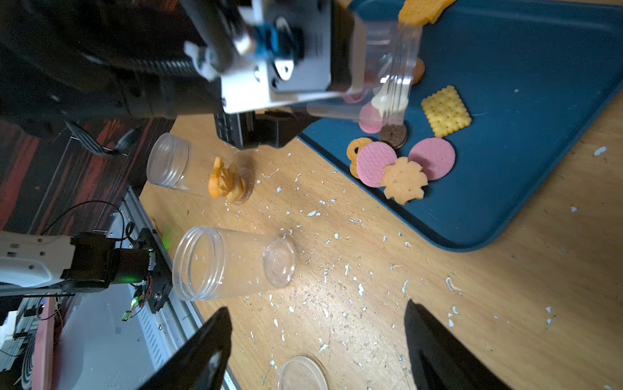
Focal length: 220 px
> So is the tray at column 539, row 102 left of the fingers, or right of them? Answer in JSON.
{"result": "right"}
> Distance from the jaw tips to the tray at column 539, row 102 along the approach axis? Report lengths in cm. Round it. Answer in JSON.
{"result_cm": 14}
